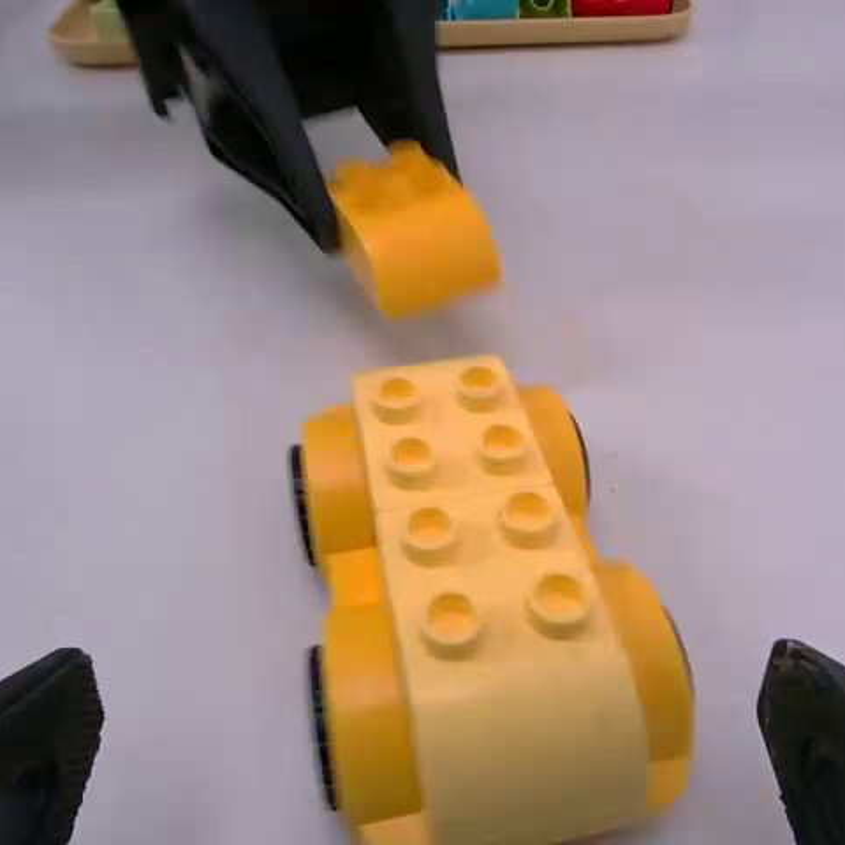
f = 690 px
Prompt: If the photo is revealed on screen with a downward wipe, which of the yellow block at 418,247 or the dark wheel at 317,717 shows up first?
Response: The yellow block.

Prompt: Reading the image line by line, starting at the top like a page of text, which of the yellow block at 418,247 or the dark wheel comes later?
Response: The dark wheel.

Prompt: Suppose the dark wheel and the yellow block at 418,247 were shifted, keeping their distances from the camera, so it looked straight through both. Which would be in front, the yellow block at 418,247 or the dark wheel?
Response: The dark wheel.

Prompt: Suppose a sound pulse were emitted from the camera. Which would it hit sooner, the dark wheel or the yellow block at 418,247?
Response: The dark wheel.

